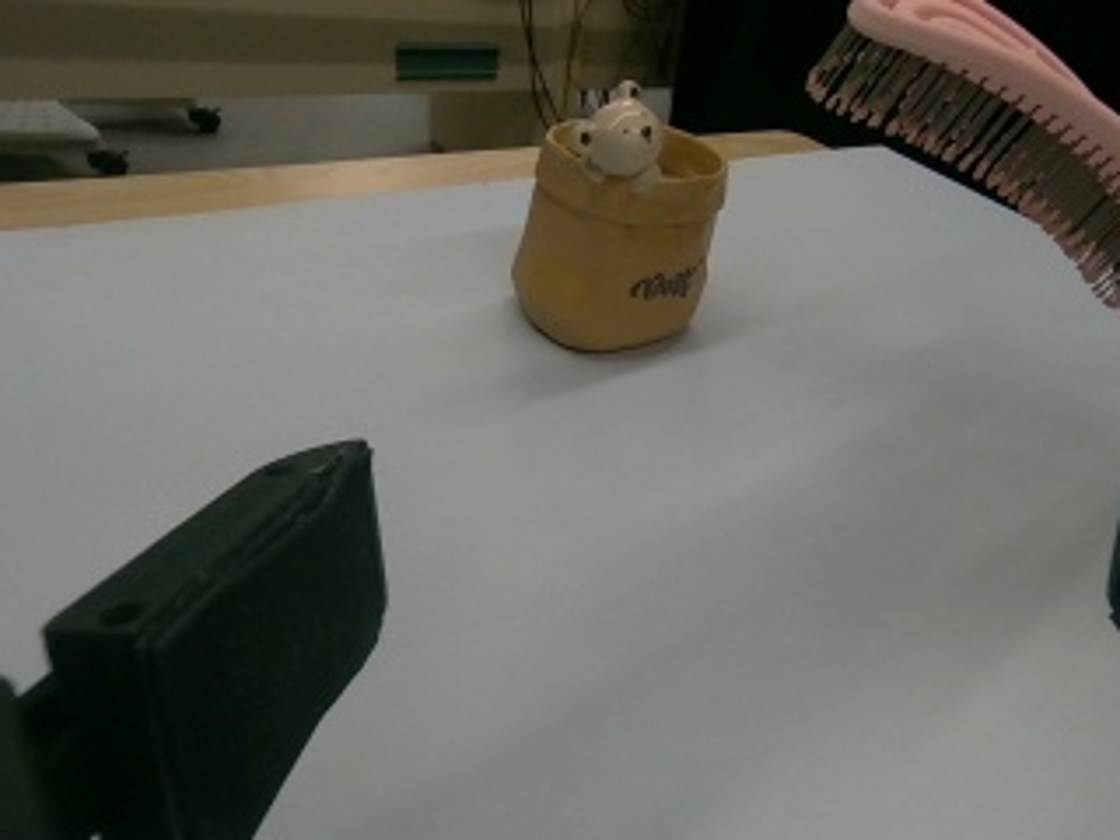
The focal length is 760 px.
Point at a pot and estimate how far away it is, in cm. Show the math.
Position in the image: (621, 253)
Edges: (589, 353), (649, 105)
Apparent size = √((649 - 589)² + (353 - 105)²) = 255 px
Actual size ≈ 10.1 cm
Depth = focal length × actual size / apparent size = 760 × 10.1 / 255 = 30.1 cm
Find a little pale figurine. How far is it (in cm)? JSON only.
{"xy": [621, 134], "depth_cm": 26.4}
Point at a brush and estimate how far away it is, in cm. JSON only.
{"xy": [1009, 134], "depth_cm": 19.6}
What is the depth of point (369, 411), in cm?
26.9
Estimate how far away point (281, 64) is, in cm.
128.7
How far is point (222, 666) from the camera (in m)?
0.062
